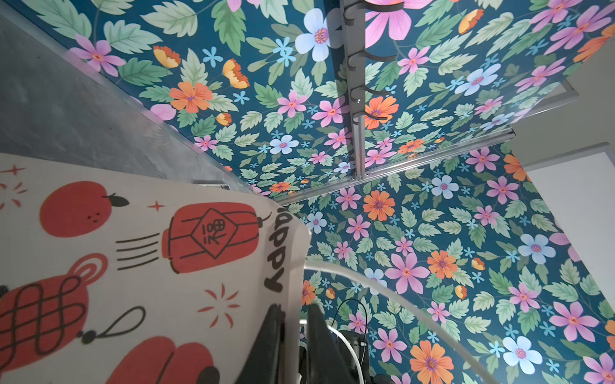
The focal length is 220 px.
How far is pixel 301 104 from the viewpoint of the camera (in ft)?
1.652

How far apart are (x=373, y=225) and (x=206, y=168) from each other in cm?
63.5

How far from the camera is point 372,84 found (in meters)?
0.479

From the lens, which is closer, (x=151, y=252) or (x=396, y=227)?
(x=151, y=252)

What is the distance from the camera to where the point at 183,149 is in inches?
18.62

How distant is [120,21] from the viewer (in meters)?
0.297

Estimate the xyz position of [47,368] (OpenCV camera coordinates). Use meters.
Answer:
(-0.112, 0.074, 0.096)

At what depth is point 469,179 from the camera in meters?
0.796

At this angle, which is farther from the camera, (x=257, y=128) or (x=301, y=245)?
(x=257, y=128)

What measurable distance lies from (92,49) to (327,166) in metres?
0.638

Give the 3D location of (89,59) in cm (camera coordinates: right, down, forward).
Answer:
(-31.5, -19.5, 32.6)

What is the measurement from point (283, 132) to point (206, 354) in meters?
0.530

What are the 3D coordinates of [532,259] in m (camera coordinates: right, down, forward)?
(0.757, 0.192, 0.679)

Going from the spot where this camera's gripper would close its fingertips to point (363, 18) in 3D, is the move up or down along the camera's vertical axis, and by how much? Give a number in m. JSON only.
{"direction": "up", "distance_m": 0.292}

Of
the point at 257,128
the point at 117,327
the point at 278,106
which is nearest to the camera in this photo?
the point at 117,327

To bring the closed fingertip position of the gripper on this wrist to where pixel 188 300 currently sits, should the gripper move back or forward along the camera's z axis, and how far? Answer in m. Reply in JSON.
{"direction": "forward", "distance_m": 0.020}

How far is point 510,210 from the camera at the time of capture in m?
0.733

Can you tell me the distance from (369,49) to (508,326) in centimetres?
85.1

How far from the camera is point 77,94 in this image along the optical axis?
291 millimetres

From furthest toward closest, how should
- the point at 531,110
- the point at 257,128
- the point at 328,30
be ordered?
the point at 531,110 > the point at 257,128 > the point at 328,30

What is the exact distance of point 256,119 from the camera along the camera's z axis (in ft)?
1.699

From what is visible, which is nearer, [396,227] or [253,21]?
[253,21]

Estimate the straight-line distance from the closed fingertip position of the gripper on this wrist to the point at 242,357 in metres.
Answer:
0.031

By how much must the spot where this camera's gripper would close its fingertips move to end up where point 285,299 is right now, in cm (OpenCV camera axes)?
(-0.4, -0.5, 0.6)

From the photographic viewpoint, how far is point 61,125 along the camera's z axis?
0.871 feet

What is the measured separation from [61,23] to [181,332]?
16.43 inches

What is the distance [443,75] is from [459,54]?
48 millimetres
